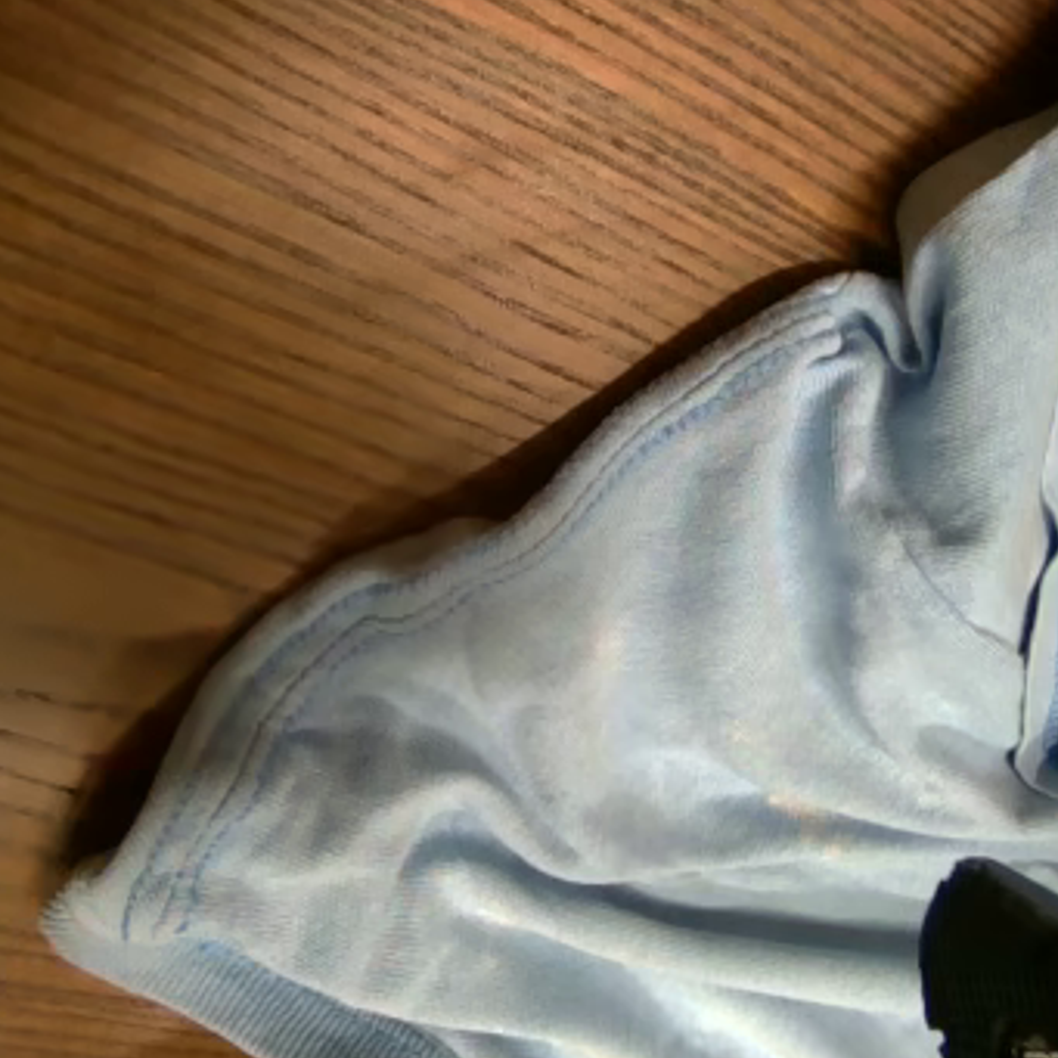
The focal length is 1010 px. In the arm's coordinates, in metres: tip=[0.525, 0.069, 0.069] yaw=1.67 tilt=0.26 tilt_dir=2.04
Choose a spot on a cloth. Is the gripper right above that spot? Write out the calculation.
Cloth: pixel (898, 615)
Spot straight below the gripper: (344, 597)
Error right in the image ≈ 0.089 m
Error up in the image ≈ -0.005 m
Image right, in the arm's axes = (cos(yaw), sin(yaw)) = (cos(1.67), sin(1.67)) = (-0.099, 0.995)
Image up, in the arm's axes = (-sin(yaw), cos(yaw)) = (-0.995, -0.099)
Move = error right × image right + error up × image up = 0.089 × (-0.099, 0.995) + (-0.005) × (-0.995, -0.099) = (-0.004, 0.089) m
Target = tip + move = (0.525, 0.069) + (-0.004, 0.089) = (0.521, 0.158) m
Distance to move = √((-0.004)² + 0.089²) = 0.089 m
Lined up (within 0.02 m)? 0.089 ≥ 0.02, so no
